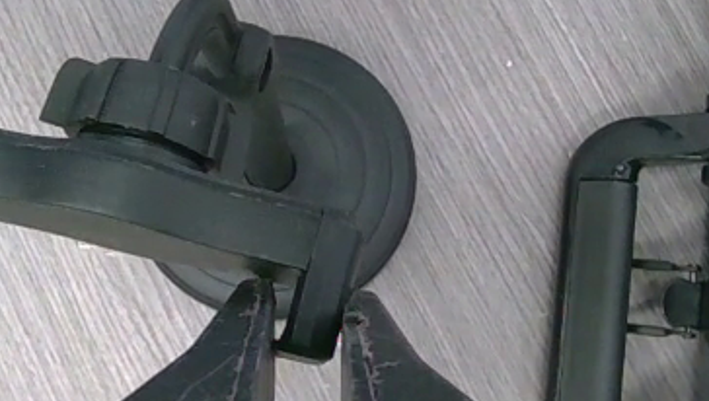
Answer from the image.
the point at (501,228) depth:
342mm
the point at (36,255) observed depth:
329mm
the point at (121,18) z-depth:
345mm
the point at (501,228) distance from the point at (121,18):
177mm
point-to-point distance the point at (517,289)–the point at (8,80):
222mm
camera depth of the point at (700,374):
330mm
foreground pick, the point at (203,154) vs the point at (517,289):
the point at (203,154)
depth reading for the point at (8,80):
338mm
